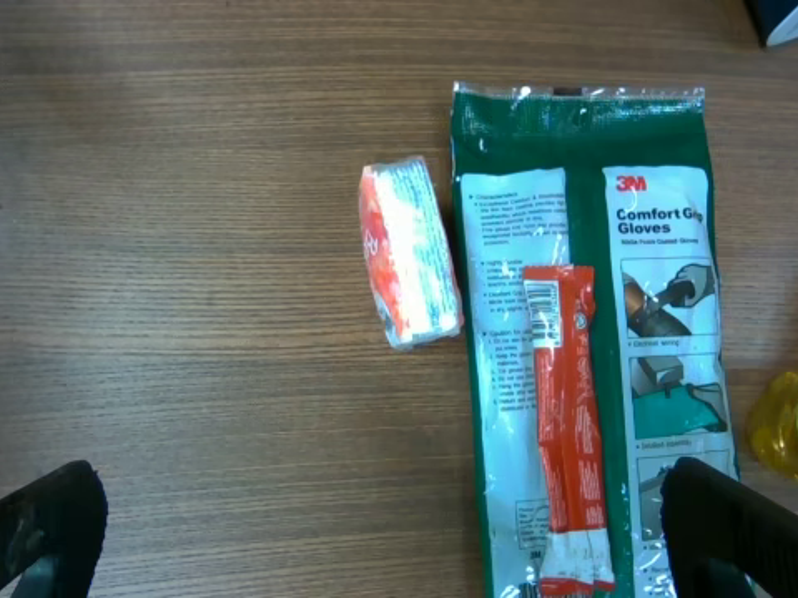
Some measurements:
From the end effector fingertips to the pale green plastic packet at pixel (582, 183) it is 21.4 centimeters.
